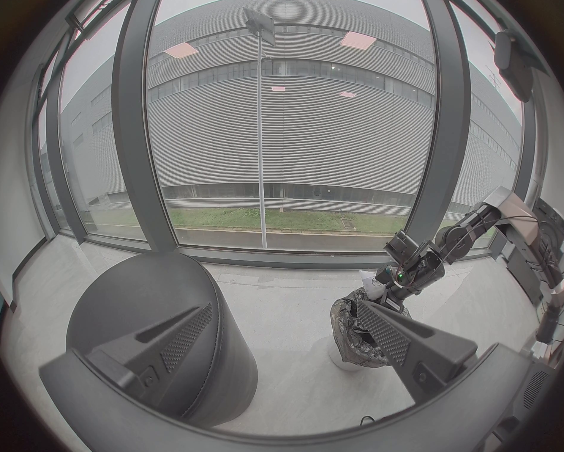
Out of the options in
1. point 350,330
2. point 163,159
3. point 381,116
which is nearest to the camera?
point 350,330

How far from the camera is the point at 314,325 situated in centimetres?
52.1

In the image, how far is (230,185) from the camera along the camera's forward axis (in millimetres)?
652

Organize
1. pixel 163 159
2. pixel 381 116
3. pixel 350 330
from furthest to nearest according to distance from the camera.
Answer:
pixel 163 159, pixel 381 116, pixel 350 330

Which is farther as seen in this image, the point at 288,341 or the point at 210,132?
the point at 210,132

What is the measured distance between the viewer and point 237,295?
0.644 metres

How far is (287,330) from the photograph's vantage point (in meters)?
0.507

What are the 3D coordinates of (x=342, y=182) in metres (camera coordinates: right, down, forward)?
(0.261, -0.187, 0.624)

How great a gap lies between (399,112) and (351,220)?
0.534 metres

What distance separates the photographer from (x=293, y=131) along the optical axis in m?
0.531

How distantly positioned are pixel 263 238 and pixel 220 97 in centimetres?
66.0

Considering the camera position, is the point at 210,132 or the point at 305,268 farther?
the point at 305,268

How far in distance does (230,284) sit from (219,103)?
788 millimetres

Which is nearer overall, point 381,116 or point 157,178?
point 381,116

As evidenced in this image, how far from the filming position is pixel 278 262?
0.776 metres

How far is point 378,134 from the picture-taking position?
50.4 centimetres

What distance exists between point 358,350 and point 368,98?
0.807 meters

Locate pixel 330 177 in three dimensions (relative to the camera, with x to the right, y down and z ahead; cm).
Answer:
(20.5, -20.5, 61.6)

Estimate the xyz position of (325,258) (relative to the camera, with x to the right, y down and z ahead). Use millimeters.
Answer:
(236, 173, 800)

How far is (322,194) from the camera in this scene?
0.658 m

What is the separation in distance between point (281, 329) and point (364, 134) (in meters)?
0.824

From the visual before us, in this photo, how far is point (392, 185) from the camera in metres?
0.608

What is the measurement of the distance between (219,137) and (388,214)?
0.860m
